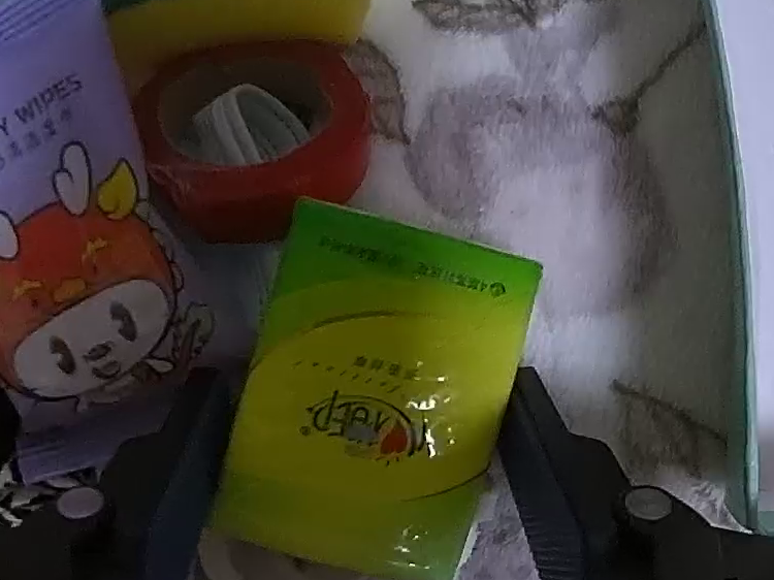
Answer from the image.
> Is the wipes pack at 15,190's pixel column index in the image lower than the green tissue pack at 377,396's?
Yes.
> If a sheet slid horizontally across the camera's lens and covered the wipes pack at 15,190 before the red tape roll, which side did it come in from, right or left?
Left.
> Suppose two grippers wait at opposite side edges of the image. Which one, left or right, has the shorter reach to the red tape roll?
Left.
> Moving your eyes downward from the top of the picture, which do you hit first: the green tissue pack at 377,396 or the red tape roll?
The red tape roll.
